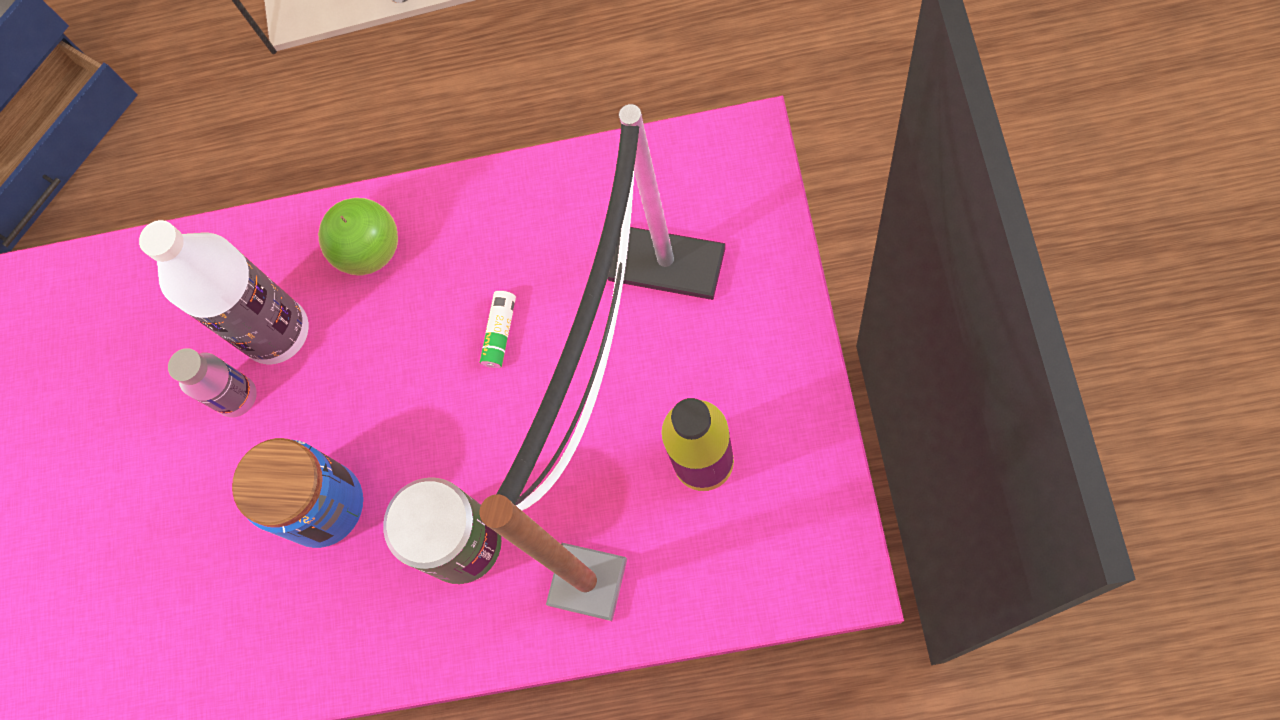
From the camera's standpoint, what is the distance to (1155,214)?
6.446ft

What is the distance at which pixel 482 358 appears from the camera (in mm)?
1058

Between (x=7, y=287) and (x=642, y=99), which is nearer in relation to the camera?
(x=7, y=287)

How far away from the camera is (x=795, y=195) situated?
1093 mm

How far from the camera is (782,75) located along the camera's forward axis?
83.96 inches

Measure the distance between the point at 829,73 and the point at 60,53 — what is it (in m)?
1.512

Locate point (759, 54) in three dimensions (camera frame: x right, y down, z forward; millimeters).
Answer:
(224, -573, 2152)

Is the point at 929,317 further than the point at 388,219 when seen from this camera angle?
Yes

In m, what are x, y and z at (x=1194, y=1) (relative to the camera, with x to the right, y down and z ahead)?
(1.005, -0.650, 2.080)

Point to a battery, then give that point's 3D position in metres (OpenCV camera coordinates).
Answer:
(497, 329), at (-0.132, -0.028, 1.064)

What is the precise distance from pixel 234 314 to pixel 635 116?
0.408 meters

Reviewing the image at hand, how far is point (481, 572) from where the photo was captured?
998mm

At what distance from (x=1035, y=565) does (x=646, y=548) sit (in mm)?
343

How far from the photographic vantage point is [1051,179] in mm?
2007

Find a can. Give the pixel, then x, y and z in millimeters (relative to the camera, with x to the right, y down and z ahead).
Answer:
[440, 531], at (-160, 137, 919)

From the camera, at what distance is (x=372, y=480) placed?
1.054 m

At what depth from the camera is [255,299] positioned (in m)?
1.002

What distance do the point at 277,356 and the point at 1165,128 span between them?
161.7cm

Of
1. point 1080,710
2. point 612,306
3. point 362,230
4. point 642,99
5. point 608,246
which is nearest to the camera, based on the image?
point 608,246
